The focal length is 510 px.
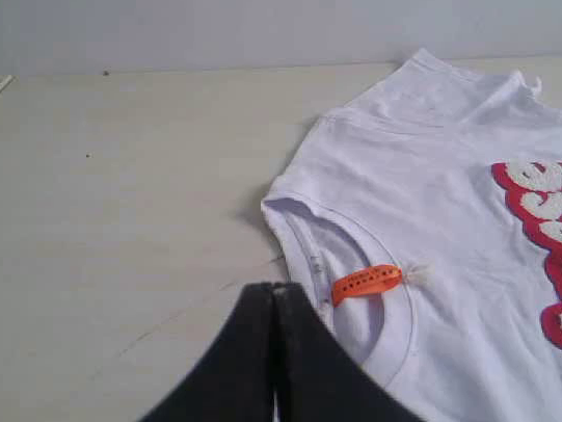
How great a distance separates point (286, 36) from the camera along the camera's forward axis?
65.0cm

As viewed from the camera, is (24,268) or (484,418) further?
(24,268)

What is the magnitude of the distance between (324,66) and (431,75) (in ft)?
0.448

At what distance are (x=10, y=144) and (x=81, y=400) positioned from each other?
1.113 ft

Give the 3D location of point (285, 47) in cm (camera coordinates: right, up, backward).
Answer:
(0.5, 21.4, -66.0)

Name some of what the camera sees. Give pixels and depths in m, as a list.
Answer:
- orange tag (366,284): 0.353 m

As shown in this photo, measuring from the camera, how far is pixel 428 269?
1.232ft

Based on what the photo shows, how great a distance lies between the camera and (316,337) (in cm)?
9.1

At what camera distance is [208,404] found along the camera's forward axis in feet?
0.234

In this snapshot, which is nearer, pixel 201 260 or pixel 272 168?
pixel 201 260

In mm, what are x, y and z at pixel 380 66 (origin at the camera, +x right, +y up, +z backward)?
(131, 191, -669)

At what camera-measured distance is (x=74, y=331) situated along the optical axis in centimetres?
34.1

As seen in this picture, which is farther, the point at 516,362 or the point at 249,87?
the point at 249,87

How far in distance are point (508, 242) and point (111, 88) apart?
1.611ft

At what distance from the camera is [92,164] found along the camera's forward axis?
501 mm

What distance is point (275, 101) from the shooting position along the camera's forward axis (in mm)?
597

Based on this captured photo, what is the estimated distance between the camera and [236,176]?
0.477m

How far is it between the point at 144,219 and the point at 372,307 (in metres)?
0.202
